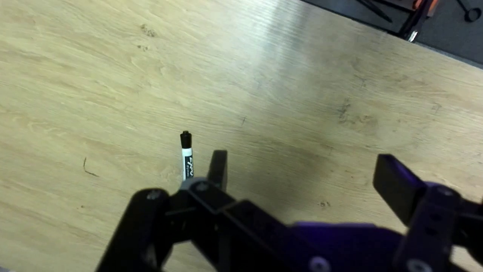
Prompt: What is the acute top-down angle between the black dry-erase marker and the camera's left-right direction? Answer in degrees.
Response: 88

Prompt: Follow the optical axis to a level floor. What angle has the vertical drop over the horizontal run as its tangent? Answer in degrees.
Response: 76

